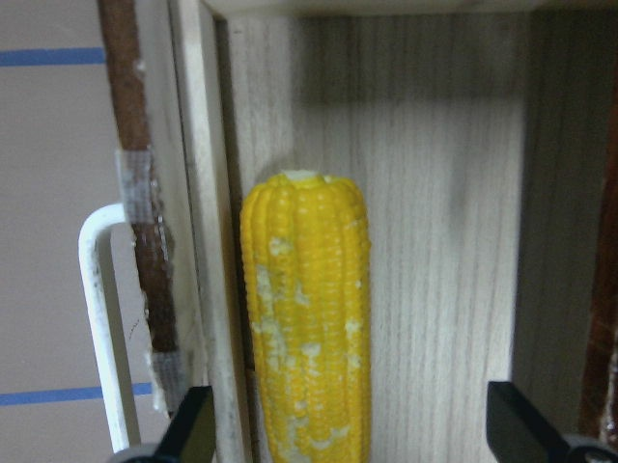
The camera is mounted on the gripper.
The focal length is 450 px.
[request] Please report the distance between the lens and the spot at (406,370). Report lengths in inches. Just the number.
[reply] 8.6
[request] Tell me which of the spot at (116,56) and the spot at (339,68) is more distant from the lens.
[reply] spot at (339,68)
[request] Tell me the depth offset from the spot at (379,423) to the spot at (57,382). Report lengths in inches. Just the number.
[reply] 4.1
